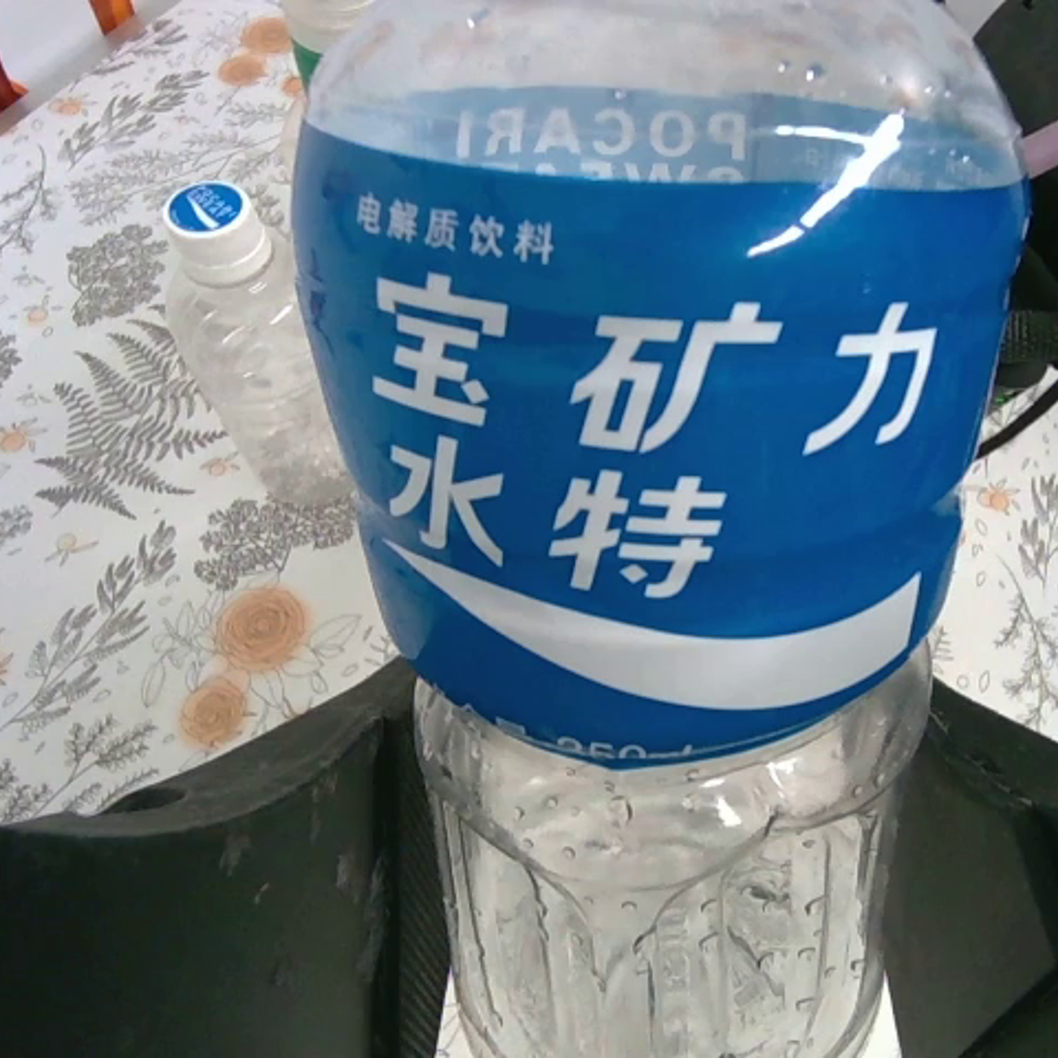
Input: A robot reported the label at (655,424) as the more distant object compared with the labelled bottle at (234,320). Was that report accurate?
Output: No.
Input: If the robot grabbed the labelled bottle at (234,320) when it meant to grab the label at (655,424), did it err to the left or right?
Output: Left.
Input: Which way should I push the labelled bottle at (234,320) to get it farther from the label at (655,424): left or right, from the camera's view?
Output: Left.
